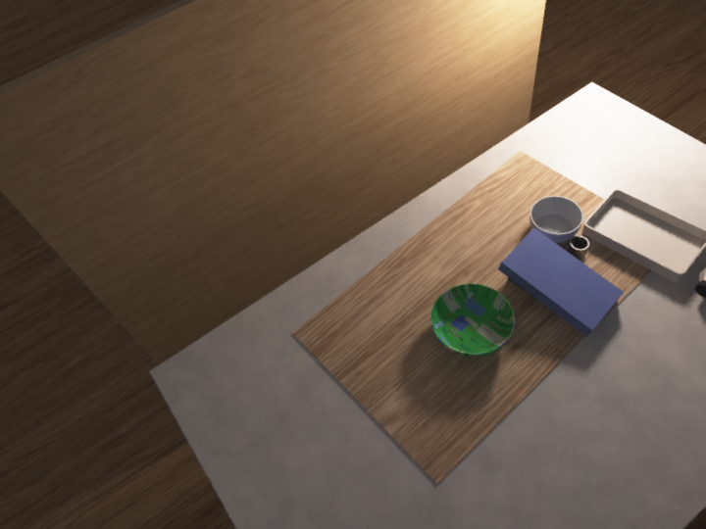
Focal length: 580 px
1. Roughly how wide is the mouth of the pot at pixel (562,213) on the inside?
0.095 m
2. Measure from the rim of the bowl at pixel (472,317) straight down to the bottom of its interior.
0.034 m
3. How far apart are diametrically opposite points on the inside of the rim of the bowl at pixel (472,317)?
0.144 m
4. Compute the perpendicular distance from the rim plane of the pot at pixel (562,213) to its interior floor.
0.042 m
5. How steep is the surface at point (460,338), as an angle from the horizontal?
0°
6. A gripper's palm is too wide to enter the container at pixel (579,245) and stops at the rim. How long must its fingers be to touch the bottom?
0.030 m
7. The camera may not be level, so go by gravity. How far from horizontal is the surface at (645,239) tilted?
0°
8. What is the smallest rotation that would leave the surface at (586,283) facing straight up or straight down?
11°
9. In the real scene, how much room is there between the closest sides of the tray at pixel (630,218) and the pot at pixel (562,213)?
0.007 m
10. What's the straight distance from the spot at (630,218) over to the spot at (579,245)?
0.130 m
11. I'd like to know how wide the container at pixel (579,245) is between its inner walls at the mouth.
0.031 m
